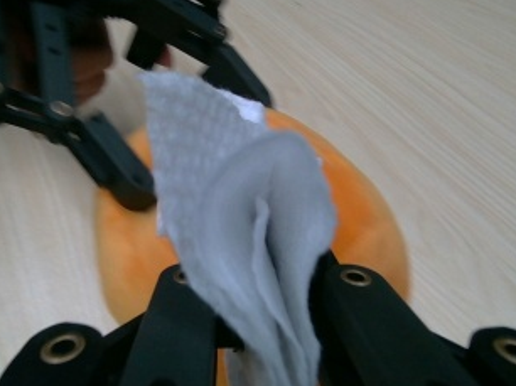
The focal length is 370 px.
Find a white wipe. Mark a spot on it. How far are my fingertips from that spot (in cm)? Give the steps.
Where the fingertips would meet: pixel (242, 211), depth ≈ 11.2 cm
White wipe: pixel (235, 208), depth ≈ 7.6 cm
Ahead = object depth - fingertip depth = 7.6 - 11.2 = -3.6 cm
Right of the fingertips ≈ -0.4 cm
Down from the fingertips ≈ -0.3 cm
Distance = sqrt(ahead^2 + right^2 + down^2) = sqrt((-3.6)^2 + (-0.4)^2 + (-0.3)^2) = 3.6 cm
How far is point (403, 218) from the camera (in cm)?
22.6
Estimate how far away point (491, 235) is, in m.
0.22
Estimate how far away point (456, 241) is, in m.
0.21
